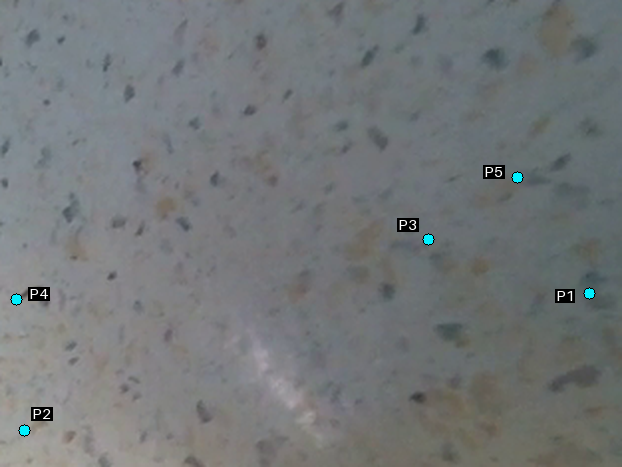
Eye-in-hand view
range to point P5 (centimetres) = 9
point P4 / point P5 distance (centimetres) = 8
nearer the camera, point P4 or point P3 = point P3
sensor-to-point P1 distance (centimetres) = 8
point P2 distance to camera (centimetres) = 13
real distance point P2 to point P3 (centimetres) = 8
